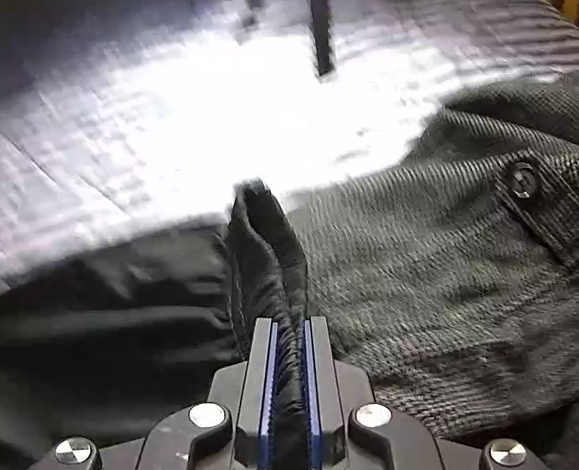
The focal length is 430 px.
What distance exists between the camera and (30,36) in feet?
2.274

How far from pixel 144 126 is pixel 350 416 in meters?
0.369

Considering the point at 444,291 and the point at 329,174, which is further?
the point at 329,174

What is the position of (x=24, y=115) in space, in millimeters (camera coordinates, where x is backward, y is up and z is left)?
(-476, 153, 349)

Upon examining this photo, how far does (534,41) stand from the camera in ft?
1.126

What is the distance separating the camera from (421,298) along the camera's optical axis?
17.2 cm

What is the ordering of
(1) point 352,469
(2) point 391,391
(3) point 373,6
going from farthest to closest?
(3) point 373,6, (2) point 391,391, (1) point 352,469

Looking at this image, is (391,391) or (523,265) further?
(523,265)

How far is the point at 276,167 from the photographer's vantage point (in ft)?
1.041

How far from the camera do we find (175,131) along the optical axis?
0.370 metres

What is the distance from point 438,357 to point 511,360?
0.041m

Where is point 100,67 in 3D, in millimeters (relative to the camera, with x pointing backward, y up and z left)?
(-491, 215, 244)

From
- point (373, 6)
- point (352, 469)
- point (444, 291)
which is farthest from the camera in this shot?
point (373, 6)

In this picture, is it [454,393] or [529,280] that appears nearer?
[454,393]

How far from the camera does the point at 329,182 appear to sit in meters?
0.298

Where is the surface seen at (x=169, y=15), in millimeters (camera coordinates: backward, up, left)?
(-540, 311, 170)

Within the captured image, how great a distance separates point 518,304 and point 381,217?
0.254ft

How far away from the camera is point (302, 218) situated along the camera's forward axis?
0.675 feet

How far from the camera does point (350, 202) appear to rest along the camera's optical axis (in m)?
0.212

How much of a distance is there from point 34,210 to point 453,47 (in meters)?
0.424

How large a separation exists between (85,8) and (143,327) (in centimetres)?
76.9

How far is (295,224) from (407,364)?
9.1 cm

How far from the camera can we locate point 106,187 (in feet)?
1.146
